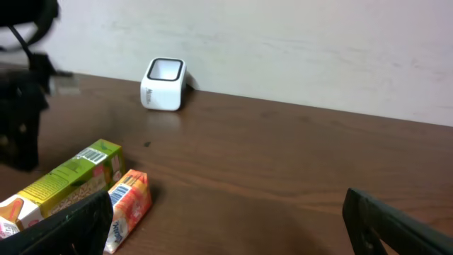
Does the orange plastic-wrapped packet at x=129, y=193 miss out on being the less distant of it and the white scanner from the lens?

no

Towing the white scanner and the orange plastic-wrapped packet at x=129, y=193 away from the lens together, is the white scanner the trailing one?

no

To make more packing room between the gripper and the white scanner, which direction should the white scanner be pushed, as seen from the camera, right or left?

left

